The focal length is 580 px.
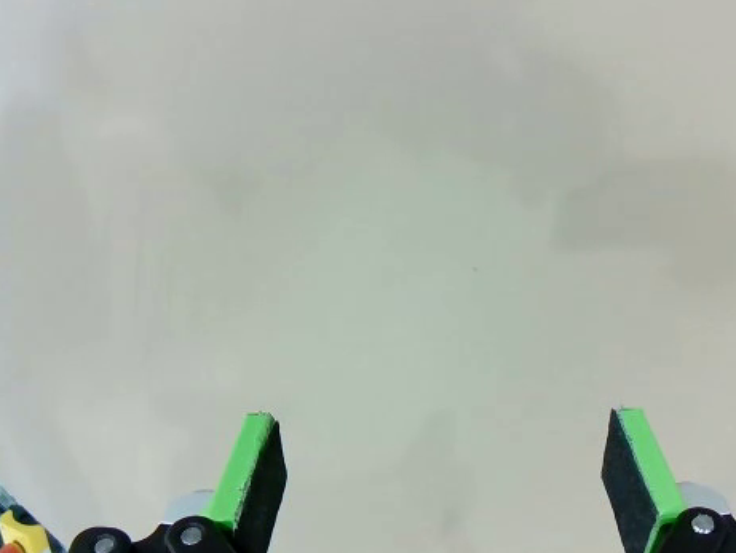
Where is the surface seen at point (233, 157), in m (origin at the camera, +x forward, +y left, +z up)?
(0.300, 0.073, 0.063)

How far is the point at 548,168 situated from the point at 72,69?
0.320 meters

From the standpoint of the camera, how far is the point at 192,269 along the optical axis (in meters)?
0.325

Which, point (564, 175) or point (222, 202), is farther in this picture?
point (222, 202)

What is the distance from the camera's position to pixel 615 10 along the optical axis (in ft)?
0.695

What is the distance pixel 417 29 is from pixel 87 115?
232 millimetres

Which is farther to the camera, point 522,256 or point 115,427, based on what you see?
point 115,427

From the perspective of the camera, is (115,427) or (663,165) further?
(115,427)

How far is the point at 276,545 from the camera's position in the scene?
339 mm

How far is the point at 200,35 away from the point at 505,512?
304 millimetres

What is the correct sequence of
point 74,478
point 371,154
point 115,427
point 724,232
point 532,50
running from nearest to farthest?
1. point 724,232
2. point 532,50
3. point 371,154
4. point 115,427
5. point 74,478

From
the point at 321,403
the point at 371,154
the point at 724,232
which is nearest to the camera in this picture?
the point at 724,232

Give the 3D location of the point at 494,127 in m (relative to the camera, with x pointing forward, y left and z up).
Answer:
(0.242, -0.054, 0.065)

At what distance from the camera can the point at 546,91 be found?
0.230m

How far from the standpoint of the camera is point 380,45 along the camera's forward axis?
257 mm

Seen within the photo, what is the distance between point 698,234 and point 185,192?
0.266 meters

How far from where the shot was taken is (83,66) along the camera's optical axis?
343mm

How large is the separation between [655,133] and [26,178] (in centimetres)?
41.9

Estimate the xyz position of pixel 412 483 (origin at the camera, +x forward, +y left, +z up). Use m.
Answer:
(0.289, -0.022, -0.108)

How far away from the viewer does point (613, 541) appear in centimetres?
25.1

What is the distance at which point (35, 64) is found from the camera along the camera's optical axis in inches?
14.44

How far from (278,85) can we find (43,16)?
0.235 m

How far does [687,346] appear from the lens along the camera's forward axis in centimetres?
22.2
